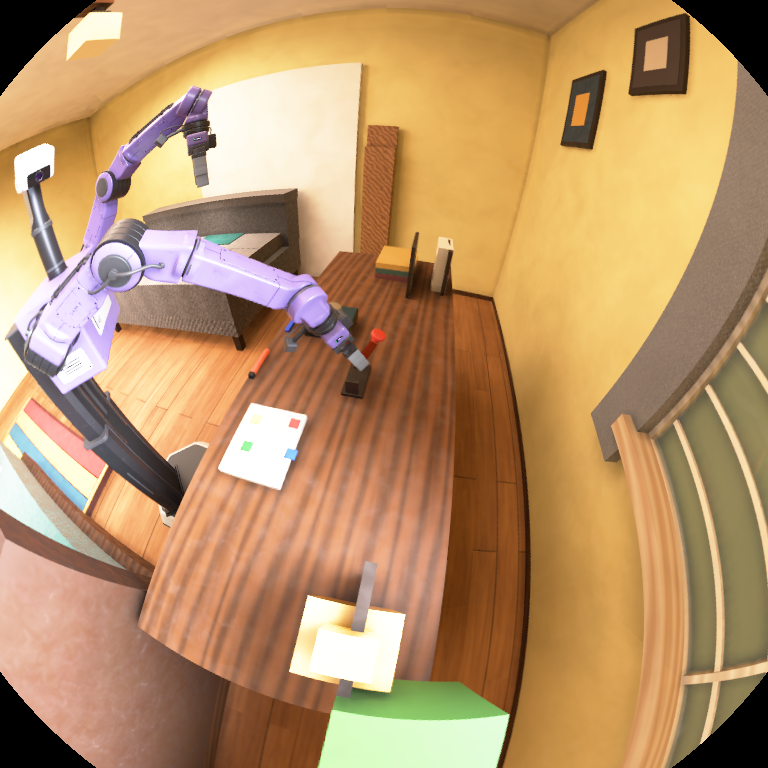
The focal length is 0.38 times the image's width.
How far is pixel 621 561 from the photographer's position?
1.886 feet

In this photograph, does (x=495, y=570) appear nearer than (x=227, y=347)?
Yes

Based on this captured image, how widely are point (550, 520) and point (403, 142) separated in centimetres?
286.4

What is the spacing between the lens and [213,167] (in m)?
2.037

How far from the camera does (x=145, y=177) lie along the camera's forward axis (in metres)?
2.063

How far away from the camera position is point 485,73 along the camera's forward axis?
4.051 feet

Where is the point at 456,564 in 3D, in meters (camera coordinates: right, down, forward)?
(0.351, 0.874, 1.183)

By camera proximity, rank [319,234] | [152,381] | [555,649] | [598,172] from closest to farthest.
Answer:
[555,649] < [598,172] < [152,381] < [319,234]

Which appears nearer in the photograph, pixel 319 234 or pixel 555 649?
pixel 555 649

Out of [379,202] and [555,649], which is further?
[379,202]

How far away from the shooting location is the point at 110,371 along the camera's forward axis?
1.820 metres

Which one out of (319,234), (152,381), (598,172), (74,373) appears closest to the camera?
(74,373)

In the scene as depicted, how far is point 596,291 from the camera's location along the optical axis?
3.309 ft

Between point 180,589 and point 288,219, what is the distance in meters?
2.658

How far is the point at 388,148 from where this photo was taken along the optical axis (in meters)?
1.797

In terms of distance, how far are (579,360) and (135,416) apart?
2.787 metres

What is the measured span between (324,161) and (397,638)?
2939 millimetres

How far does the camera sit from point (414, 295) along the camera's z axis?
3.714 feet

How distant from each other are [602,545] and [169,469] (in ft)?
5.887

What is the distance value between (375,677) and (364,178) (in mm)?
2762

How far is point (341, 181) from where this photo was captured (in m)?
2.147

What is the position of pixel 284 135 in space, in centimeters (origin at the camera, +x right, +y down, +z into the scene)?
(-90.0, -224.7, 182.3)

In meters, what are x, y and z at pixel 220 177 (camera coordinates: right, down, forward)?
(-1.701, -2.148, 2.128)
